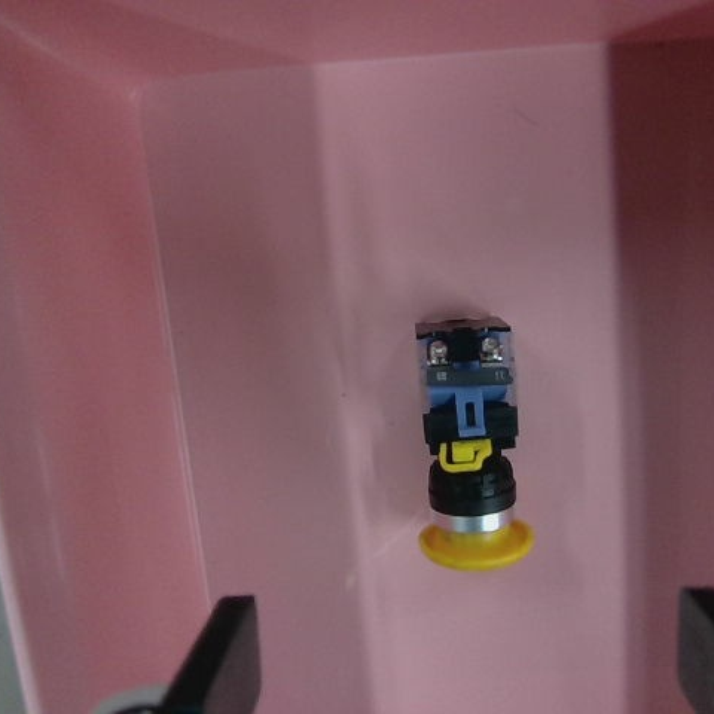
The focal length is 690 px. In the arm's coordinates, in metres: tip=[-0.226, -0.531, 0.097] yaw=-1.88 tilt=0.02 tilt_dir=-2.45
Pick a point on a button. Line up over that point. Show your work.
Button: pixel (476, 454)
Going straight down, the gripper lands at: (447, 519)
Offset right in the picture ≈ 0.010 m
Offset up in the picture ≈ 0.022 m
Picture right, in the arm's axes = (cos(yaw), sin(yaw)) = (cos(-1.88), sin(-1.88)) = (-0.304, -0.953)
Picture up, in the arm's axes = (-sin(yaw), cos(yaw)) = (0.953, -0.304)
Move = offset right × picture right + offset up × picture up = 0.010 × (-0.304, -0.953) + 0.022 × (0.953, -0.304) = (0.018, -0.016) m
Target = tip + move = (-0.226, -0.531) + (0.018, -0.016) = (-0.208, -0.547) m
Length of the move = √(0.018² + (-0.016)²) = 0.024 m
Lined up before the move (within 0.02 m)? 0.024 ≥ 0.02, so no
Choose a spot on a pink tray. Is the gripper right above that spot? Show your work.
Pink tray: pixel (84, 374)
Going straight down, the gripper lands at: (447, 519)
Offset right in the picture ≈ -0.102 m
Offset up in the picture ≈ 0.053 m
Picture right, in the arm's axes = (cos(yaw), sin(yaw)) = (cos(-1.88), sin(-1.88)) = (-0.304, -0.953)
Picture up, in the arm's axes = (-sin(yaw), cos(yaw)) = (0.953, -0.304)
Move = offset right × picture right + offset up × picture up = -0.102 × (-0.304, -0.953) + 0.053 × (0.953, -0.304) = (0.082, 0.081) m
Target = tip + move = (-0.226, -0.531) + (0.082, 0.081) = (-0.144, -0.450) m
Length of the move = √(0.082² + 0.081²) = 0.115 m
Lined up (within 0.02 m)? 0.115 ≥ 0.02, so no
